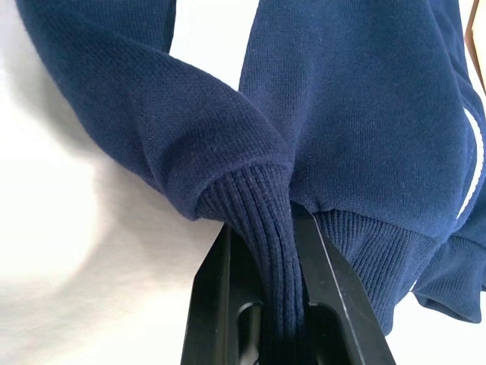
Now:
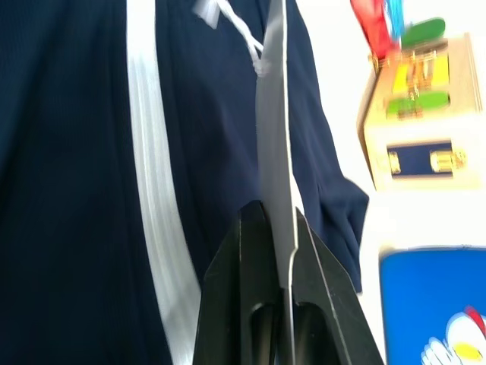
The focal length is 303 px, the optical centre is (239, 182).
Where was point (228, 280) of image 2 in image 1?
on the gripper
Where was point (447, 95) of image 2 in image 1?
out of view
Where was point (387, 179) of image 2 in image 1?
out of view
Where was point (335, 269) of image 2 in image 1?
on the gripper
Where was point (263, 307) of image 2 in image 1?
on the gripper
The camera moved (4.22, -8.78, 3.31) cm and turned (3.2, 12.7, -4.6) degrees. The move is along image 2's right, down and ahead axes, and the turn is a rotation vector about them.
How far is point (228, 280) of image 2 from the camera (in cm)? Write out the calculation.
Same point in image 1: it moves with the camera, so can't triangulate
Estimated depth: about 6.3 cm
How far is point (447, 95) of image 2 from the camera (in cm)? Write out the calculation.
Same point in image 1: out of view, so can't triangulate
Estimated depth: about 37.0 cm
